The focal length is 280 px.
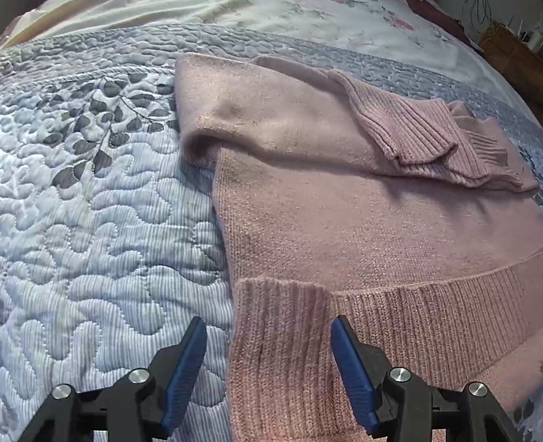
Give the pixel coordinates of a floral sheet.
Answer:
[268,8]

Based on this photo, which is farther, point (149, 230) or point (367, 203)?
point (367, 203)

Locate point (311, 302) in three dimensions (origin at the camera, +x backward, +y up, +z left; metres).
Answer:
(-0.138, -0.042, -0.021)

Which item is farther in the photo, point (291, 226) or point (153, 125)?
point (153, 125)

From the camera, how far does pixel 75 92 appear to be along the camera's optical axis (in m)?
0.220

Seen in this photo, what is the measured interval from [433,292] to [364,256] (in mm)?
59

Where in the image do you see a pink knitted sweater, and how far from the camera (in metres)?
(382, 230), 0.197 metres

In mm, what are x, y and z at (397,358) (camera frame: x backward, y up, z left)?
(-137, -78, -75)

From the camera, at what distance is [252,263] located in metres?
0.153

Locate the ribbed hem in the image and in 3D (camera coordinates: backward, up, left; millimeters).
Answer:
(441,308), at (-162, -58, -120)

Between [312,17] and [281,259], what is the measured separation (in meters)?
0.571

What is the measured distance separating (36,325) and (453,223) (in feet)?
1.096

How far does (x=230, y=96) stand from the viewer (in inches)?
8.94

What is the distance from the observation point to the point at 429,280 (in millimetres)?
179

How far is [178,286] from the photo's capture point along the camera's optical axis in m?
0.137

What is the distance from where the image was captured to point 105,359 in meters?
0.106

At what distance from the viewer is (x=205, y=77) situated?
9.32 inches

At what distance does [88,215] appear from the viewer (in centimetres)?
15.3

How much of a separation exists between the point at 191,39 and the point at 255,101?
0.179 m

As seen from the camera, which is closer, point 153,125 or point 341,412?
point 341,412
